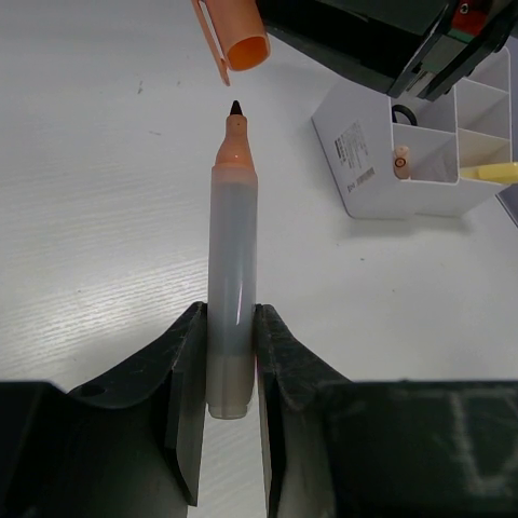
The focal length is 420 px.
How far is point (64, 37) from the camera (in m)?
0.383
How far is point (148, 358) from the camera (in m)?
0.094
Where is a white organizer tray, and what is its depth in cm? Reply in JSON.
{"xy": [362, 142], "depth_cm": 41.2}
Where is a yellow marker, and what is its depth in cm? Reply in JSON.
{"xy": [501, 173], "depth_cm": 46.0}
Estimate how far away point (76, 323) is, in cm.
27.7
